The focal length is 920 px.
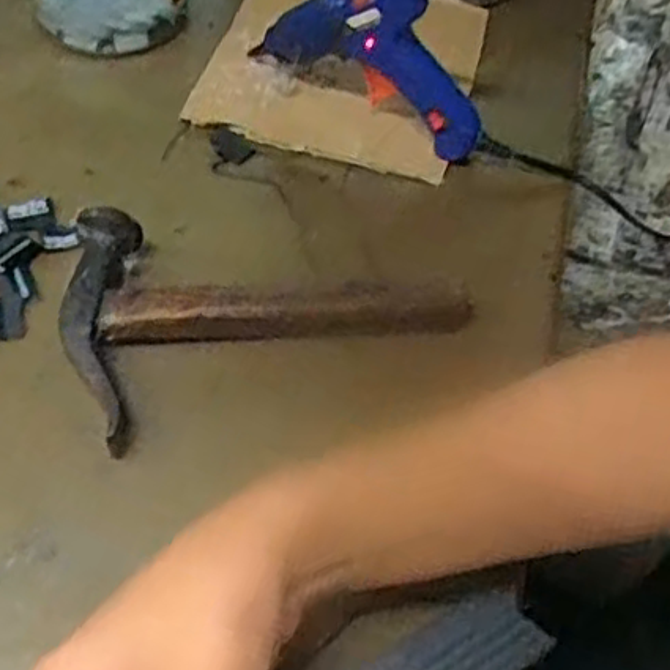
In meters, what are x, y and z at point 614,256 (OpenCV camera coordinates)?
(0.186, -0.053, 0.621)

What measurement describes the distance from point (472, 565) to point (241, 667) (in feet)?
0.332

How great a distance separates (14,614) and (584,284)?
1.474ft

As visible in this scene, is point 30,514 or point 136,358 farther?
point 136,358

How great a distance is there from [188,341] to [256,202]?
11.1 centimetres

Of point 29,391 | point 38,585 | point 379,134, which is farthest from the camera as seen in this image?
point 379,134

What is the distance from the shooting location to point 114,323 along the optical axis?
16.26 inches

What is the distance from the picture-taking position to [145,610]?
0.264 metres

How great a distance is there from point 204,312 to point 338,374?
0.227 feet

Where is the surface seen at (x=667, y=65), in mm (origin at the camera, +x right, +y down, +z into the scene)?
(191, -155, 532)

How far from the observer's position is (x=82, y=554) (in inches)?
14.53

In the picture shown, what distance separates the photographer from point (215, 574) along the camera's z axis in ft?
0.890

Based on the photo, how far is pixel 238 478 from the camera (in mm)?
410

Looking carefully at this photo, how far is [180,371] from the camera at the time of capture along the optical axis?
418 millimetres

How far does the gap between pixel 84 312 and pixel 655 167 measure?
1.157 feet

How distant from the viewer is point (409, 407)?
1.429ft

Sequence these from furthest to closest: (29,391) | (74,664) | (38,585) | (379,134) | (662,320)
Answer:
(662,320)
(379,134)
(29,391)
(38,585)
(74,664)

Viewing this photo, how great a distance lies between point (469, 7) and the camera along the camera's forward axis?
1.942 feet

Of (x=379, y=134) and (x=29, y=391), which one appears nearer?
(x=29, y=391)

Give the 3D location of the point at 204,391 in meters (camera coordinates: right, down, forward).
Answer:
(-0.060, 0.026, 0.419)

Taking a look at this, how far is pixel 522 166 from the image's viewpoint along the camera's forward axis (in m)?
0.507

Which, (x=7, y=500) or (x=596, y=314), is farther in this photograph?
(x=596, y=314)

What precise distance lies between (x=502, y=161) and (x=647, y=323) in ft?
0.687
